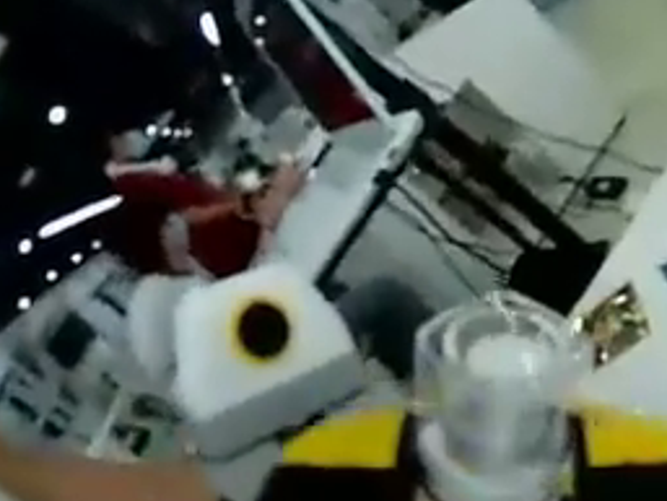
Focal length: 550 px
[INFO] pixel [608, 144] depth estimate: 6.1 feet
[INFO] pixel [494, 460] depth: 0.3 feet
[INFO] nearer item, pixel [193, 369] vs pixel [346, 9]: pixel [193, 369]
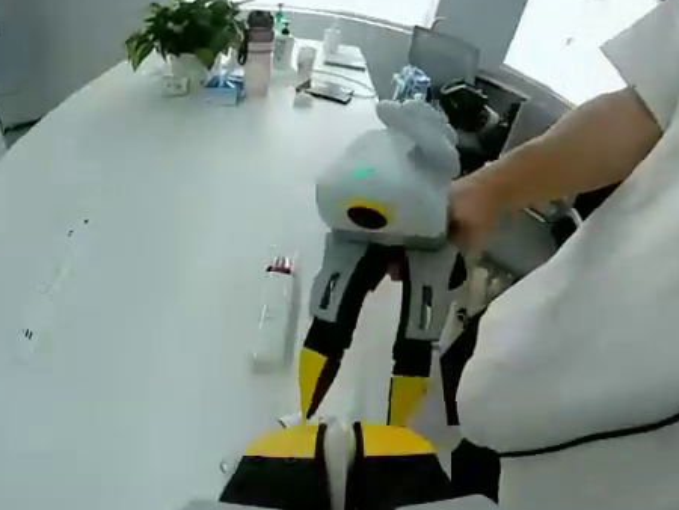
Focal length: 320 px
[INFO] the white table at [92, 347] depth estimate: 1.0 feet
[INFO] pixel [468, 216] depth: 0.7 feet
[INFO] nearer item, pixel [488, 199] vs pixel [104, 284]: pixel [488, 199]
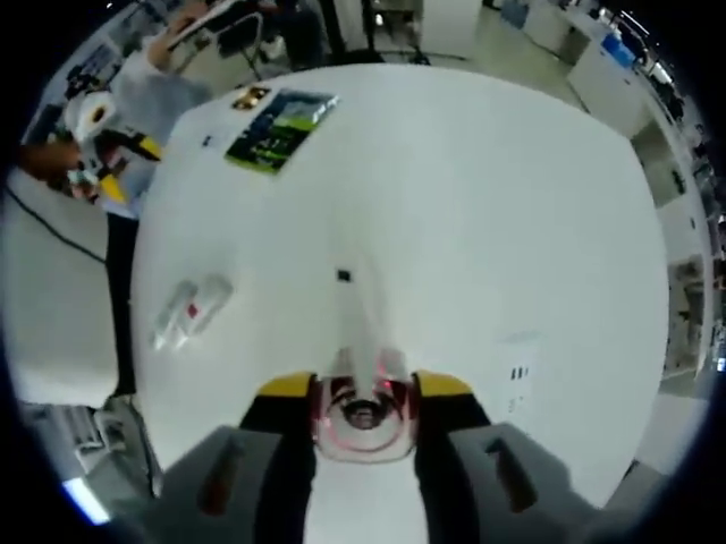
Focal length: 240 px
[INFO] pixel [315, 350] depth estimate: 0.8 feet
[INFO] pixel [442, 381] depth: 0.3 feet
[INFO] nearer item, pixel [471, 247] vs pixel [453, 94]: pixel [471, 247]
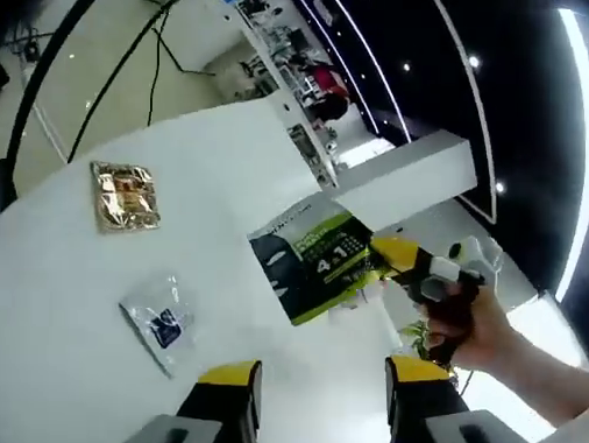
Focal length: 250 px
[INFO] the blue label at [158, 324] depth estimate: 0.5 feet
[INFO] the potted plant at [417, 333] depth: 3.6 feet
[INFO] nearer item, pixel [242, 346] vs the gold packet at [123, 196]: the gold packet at [123, 196]
